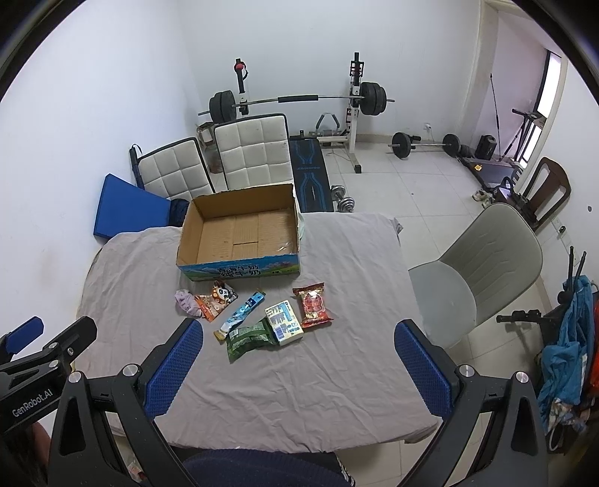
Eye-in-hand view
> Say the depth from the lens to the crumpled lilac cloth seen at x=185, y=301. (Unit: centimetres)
Its depth is about 57.7 centimetres.
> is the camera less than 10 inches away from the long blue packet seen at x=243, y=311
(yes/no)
no
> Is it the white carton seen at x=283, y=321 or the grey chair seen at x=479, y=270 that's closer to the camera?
It looks like the white carton is nearer.
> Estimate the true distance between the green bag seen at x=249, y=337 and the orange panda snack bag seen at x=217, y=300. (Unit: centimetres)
Approximately 14.6 centimetres.
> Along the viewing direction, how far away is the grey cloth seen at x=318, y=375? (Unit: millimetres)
It's about 491 millimetres away.
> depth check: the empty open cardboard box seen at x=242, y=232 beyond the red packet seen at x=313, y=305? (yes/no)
yes
